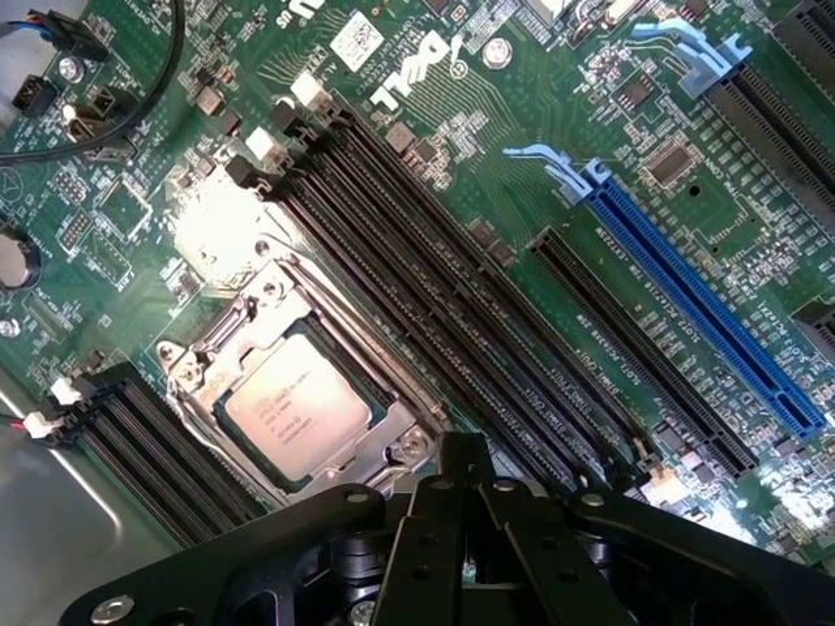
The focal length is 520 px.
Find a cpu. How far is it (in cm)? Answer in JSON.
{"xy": [298, 406], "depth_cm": 17.2}
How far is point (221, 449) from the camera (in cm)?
18.6
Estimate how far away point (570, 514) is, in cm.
10.1
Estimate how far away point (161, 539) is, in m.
0.206
